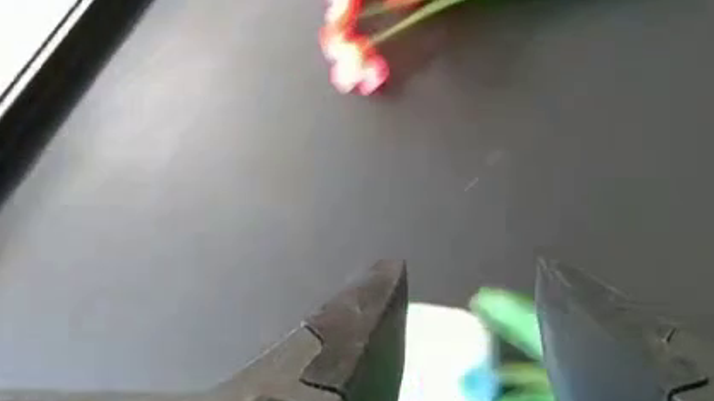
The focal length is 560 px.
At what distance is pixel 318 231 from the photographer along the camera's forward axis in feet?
0.782

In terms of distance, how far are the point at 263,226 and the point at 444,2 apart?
13.0 cm

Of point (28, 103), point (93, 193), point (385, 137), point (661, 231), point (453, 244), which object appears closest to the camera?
point (661, 231)

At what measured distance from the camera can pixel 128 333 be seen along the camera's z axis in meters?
0.250

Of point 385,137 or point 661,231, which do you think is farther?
point 385,137

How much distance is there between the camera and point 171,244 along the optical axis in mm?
264

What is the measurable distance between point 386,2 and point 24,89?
21.8 cm

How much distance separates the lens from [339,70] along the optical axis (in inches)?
10.37

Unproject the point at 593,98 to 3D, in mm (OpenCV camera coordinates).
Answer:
(98, -43, 218)

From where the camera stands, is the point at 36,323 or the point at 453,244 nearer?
the point at 453,244

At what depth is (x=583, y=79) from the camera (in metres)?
0.224

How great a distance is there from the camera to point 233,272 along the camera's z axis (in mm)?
245

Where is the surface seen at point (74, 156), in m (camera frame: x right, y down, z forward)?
(-0.150, -0.024, 0.317)

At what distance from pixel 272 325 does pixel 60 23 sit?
0.838 feet

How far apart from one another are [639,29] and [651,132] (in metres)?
0.053

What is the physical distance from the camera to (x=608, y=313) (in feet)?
0.248

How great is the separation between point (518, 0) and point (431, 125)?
7.7 cm

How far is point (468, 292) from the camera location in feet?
0.663

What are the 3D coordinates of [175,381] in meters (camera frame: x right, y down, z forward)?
(-0.071, 0.072, 0.232)

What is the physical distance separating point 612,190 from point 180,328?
0.183 metres

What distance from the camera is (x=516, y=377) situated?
17.2cm

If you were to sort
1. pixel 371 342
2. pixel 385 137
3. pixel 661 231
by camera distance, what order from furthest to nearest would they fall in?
pixel 385 137 → pixel 661 231 → pixel 371 342

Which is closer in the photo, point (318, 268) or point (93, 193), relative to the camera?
point (318, 268)
